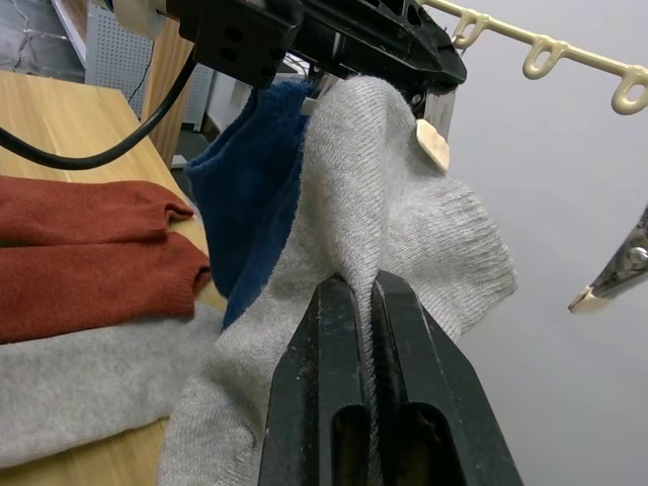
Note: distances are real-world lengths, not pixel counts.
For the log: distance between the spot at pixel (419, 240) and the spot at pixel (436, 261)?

8 millimeters

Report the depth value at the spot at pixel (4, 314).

245 millimeters

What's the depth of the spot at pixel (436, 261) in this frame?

113 millimeters

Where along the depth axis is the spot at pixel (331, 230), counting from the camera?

97 millimeters

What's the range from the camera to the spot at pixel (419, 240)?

112 millimeters

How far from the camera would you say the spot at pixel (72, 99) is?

469 millimeters

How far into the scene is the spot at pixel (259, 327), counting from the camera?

118 millimeters

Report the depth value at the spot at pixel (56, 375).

231 millimeters

